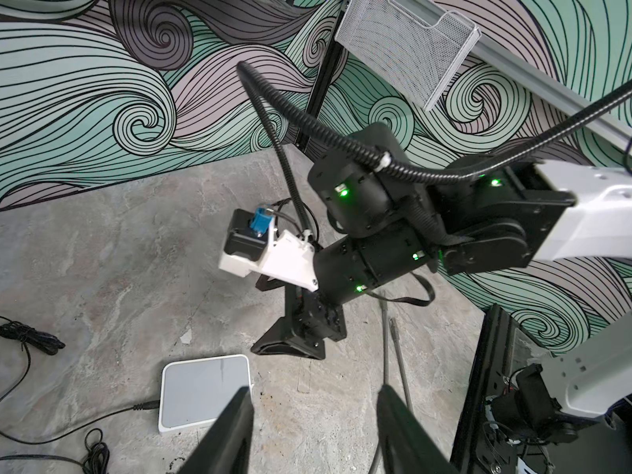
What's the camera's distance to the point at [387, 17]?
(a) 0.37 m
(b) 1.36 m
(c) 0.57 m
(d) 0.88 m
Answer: c
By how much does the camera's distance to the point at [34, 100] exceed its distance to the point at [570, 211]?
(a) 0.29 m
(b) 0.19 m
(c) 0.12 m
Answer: b
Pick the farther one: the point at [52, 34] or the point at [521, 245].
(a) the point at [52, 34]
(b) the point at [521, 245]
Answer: a
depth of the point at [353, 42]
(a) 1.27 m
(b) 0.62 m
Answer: b
